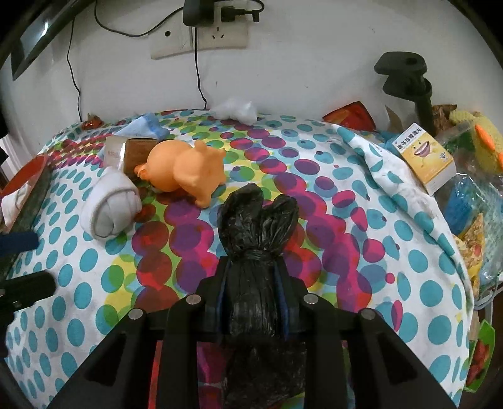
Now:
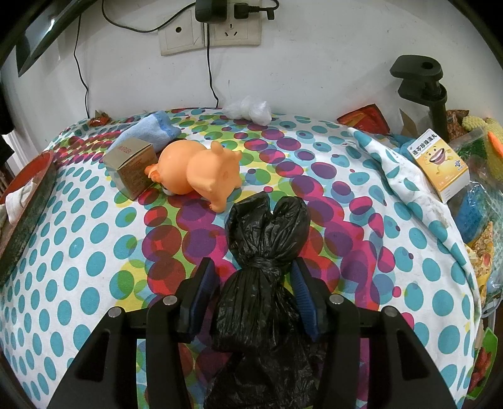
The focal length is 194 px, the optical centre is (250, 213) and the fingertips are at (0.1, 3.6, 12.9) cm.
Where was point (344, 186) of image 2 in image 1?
[327, 180]
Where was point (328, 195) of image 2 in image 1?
[311, 190]
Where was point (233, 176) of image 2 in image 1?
[217, 174]
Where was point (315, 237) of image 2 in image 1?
[297, 230]
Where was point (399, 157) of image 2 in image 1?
[383, 151]
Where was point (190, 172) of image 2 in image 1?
[177, 170]
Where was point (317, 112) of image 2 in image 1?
[303, 111]
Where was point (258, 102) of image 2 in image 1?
[243, 102]
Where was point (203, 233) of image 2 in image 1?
[188, 227]
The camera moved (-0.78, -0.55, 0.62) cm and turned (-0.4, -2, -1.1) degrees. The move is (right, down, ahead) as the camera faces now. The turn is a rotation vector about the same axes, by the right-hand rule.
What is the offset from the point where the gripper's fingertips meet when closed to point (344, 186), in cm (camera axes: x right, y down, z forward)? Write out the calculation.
In image 1: (327, 180)
Lens distortion: small
Corrected for the turn = (327, 180) rotated by (0.4, 2, 1.1) degrees = (336, 180)
Disparity in x = 336 - 344 = -8 px, too small to triangulate
Estimated depth: about 17.6 cm
Right of the camera: about 9.4 cm
Down from the camera: about -2.7 cm
From the fingertips = (right, down, depth) - fingertips = (9.4, -2.7, 17.6) - (0.1, 3.6, 12.9) = (9.3, -6.3, 4.7) cm
Between the fingers? no
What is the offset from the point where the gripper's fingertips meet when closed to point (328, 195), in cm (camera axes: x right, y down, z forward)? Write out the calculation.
In image 1: (311, 190)
Lens distortion: too large to triangulate
Estimated depth: about 16.8 cm
Right of the camera: about 7.1 cm
Down from the camera: about -1.7 cm
From the fingertips = (right, down, depth) - fingertips = (7.1, -1.7, 16.8) - (0.1, 3.6, 12.9) = (7.0, -5.3, 3.9) cm
Between the fingers? no
